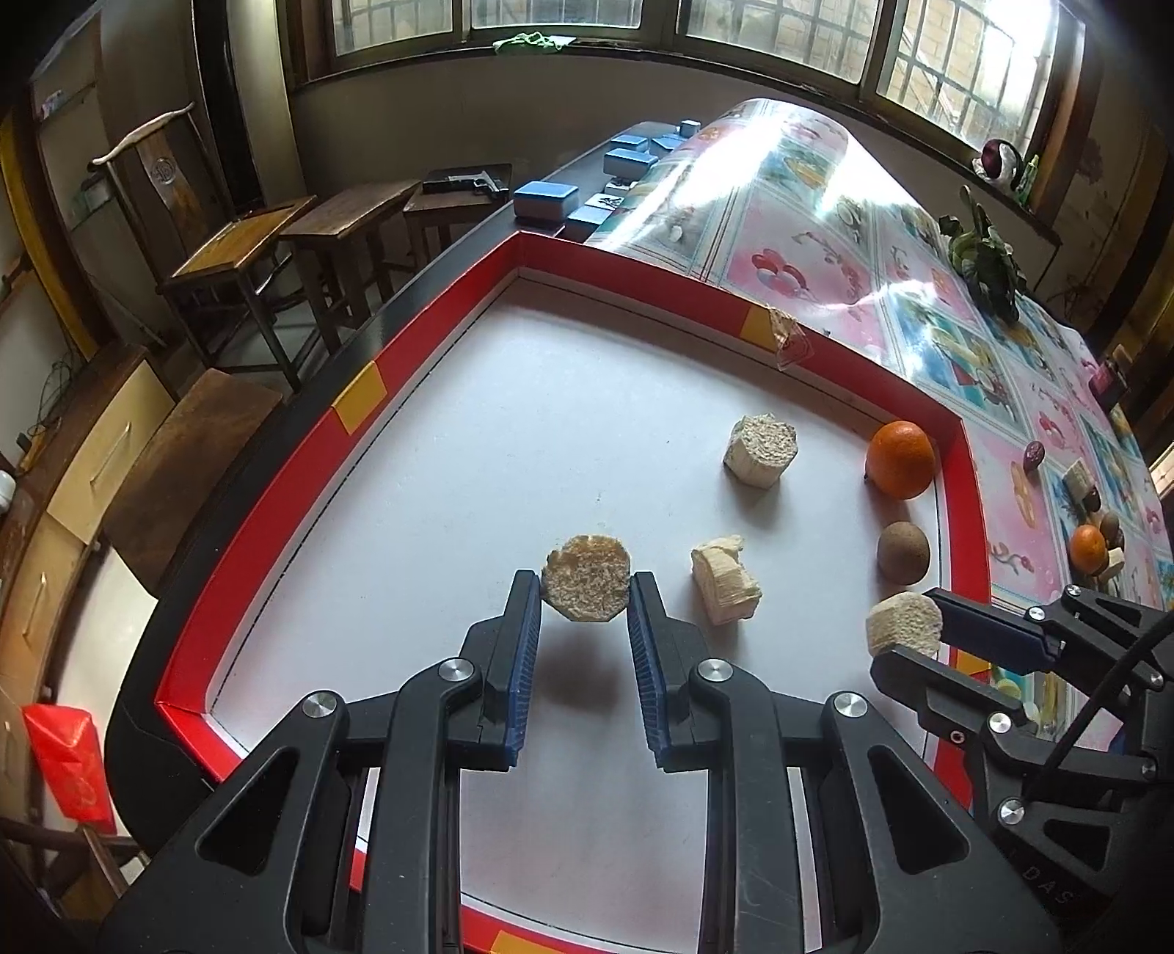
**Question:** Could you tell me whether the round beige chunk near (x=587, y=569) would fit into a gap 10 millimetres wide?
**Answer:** Nope

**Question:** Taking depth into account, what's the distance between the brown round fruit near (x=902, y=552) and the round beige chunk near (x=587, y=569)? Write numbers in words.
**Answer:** One hundred twenty-five millimetres

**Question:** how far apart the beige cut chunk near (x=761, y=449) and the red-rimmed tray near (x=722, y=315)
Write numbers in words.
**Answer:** Eighty-five millimetres

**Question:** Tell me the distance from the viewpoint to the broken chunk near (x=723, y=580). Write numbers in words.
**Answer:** One hundred twenty-four millimetres

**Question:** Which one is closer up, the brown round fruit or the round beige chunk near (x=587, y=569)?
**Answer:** The round beige chunk

